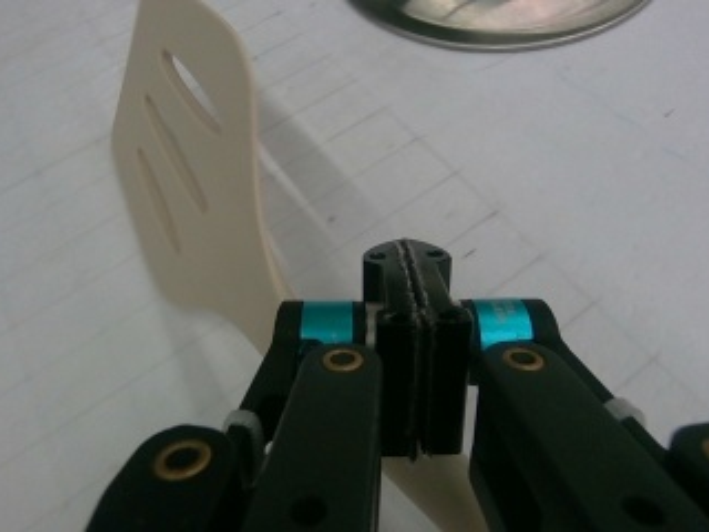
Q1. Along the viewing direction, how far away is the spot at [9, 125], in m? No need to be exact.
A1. Around 0.19m.

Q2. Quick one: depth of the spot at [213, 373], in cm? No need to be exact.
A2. I'd estimate 13cm.

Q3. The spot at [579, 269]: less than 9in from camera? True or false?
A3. true

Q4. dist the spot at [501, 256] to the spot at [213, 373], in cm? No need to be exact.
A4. Close to 9cm.

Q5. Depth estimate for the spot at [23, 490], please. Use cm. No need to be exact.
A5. Approximately 12cm.

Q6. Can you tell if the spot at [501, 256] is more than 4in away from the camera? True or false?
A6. true

